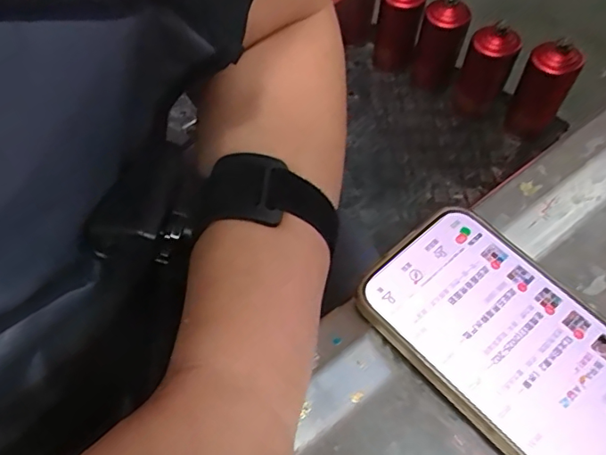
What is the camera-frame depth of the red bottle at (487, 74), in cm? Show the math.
Edges: (504, 24), (464, 115)
True span across the view ≈ 17.7 cm
Apparent span = √((504 − 464)² + (115 − 24)²) = 99 px
Focal length ≈ 530 px
Distance from the camera = focal length × true span ÷ apparent span = 530 × 17.7 ÷ 99 = 94.8 cm
